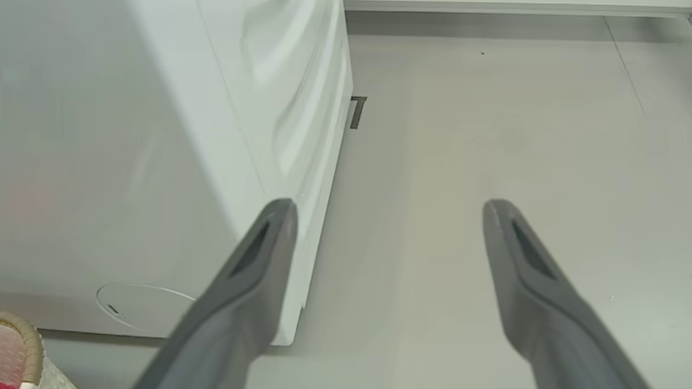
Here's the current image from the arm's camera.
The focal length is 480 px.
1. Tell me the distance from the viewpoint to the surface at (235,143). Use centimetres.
32.4
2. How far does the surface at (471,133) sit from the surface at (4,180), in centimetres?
57.0
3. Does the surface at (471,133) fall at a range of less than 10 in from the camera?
no
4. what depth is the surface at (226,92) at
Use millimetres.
308
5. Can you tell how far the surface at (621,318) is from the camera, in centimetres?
47.1
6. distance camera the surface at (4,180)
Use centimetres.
31.4
